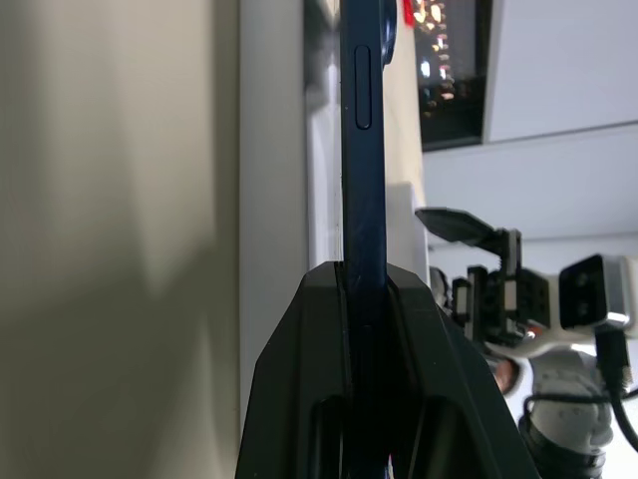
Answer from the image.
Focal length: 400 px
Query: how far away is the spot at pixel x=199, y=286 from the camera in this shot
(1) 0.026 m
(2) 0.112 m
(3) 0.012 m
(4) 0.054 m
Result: 2
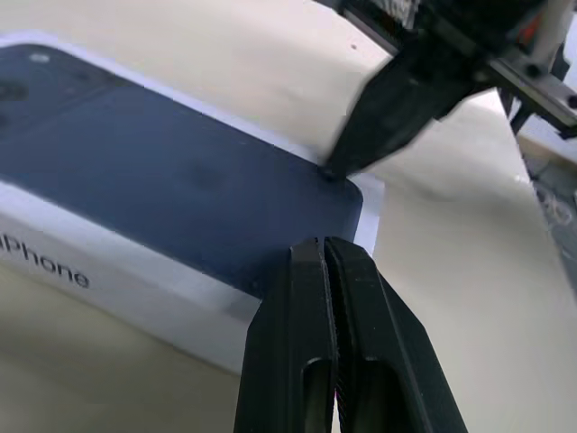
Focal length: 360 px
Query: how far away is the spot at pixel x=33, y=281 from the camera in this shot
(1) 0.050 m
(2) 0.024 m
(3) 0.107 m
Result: 3
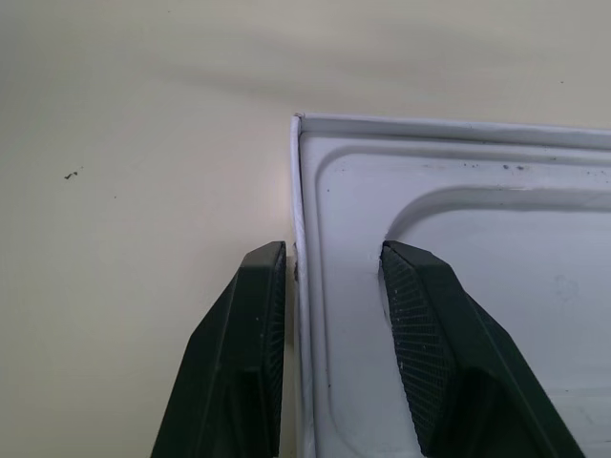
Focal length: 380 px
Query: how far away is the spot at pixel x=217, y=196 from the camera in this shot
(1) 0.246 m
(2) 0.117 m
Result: 2
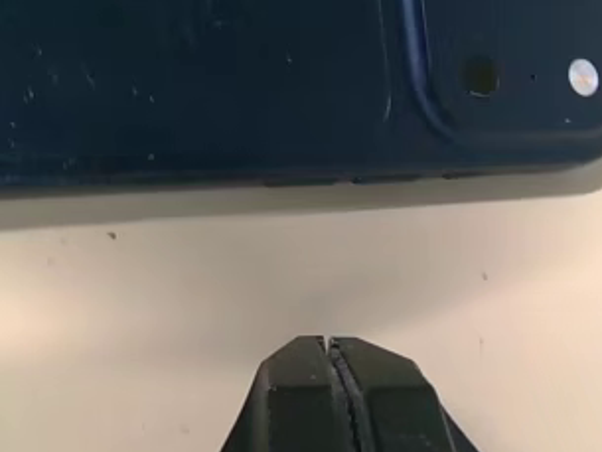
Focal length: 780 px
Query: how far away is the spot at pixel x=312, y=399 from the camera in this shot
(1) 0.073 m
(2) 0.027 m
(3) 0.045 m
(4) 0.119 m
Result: 1
